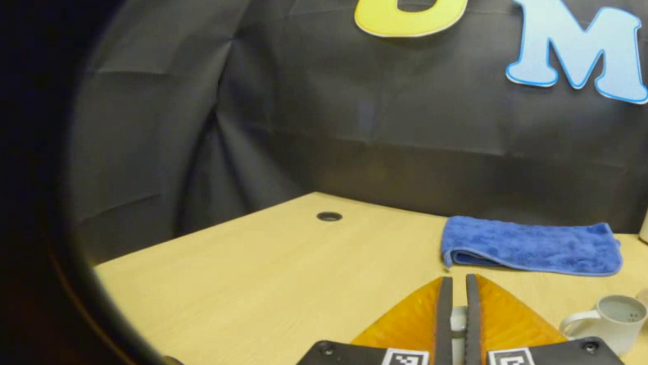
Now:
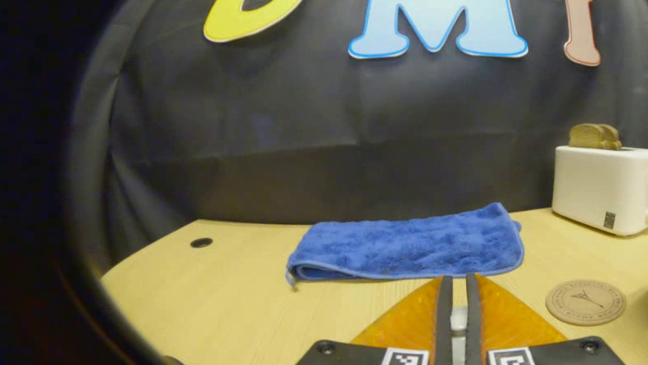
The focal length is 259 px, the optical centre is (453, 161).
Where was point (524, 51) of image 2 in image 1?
[646, 99]
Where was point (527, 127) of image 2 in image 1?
[635, 164]
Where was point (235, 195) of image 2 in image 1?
[371, 178]
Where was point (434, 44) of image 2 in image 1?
[578, 82]
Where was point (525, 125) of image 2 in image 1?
[634, 162]
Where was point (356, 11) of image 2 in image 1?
[511, 36]
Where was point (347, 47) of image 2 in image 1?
[505, 69]
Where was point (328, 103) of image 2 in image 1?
[484, 116]
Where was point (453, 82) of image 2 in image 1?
[587, 117]
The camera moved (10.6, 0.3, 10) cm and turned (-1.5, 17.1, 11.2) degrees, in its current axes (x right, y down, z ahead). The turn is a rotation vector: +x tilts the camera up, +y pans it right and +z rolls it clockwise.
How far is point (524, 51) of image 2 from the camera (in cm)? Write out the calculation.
Match in image 1: (646, 99)
Lens distortion: too large to triangulate
Depth by eye ≈ 49.1 cm
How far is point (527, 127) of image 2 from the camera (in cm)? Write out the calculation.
Match in image 1: (635, 164)
Lens distortion: too large to triangulate
Depth by eye ≈ 51.1 cm
